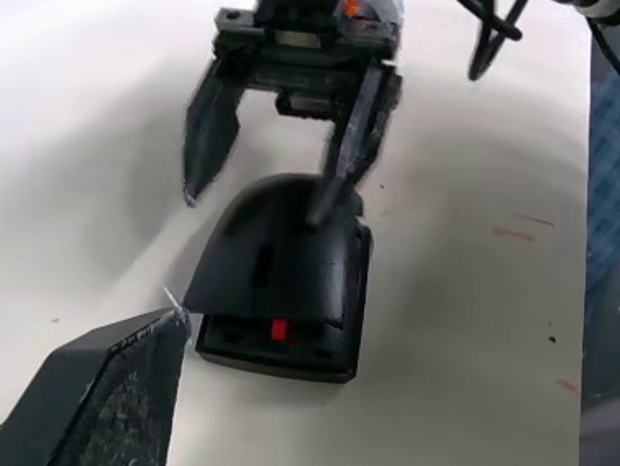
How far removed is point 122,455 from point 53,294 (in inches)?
7.69

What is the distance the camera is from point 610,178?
85.9cm

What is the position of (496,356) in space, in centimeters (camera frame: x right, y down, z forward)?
(7.3, 4.8, 24.7)

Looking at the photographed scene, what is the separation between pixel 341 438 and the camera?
0.693 feet

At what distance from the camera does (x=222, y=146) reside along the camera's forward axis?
0.873ft

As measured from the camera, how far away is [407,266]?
0.943ft

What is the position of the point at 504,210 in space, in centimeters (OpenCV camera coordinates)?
(10.1, -1.1, 33.2)

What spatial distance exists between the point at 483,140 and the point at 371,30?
0.520ft

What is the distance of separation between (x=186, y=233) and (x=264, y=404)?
0.100m

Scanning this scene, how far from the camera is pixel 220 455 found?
0.664ft

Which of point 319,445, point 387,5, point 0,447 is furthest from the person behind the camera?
point 387,5

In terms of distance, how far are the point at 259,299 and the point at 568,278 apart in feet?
0.504

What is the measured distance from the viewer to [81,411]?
6.6cm

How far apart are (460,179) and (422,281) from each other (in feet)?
0.307

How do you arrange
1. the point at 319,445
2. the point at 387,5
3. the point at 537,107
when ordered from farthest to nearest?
the point at 537,107, the point at 387,5, the point at 319,445

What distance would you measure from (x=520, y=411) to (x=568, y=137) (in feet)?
0.789

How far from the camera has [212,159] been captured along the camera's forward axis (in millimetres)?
259

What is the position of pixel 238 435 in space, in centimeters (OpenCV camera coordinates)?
(-2.3, 6.6, 20.9)

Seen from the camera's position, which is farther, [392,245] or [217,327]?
[392,245]

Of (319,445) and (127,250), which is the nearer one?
(319,445)

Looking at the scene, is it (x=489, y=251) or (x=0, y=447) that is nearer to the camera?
(x=0, y=447)

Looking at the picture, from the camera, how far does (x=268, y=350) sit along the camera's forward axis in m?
0.222

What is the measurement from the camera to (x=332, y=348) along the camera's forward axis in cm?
22.1
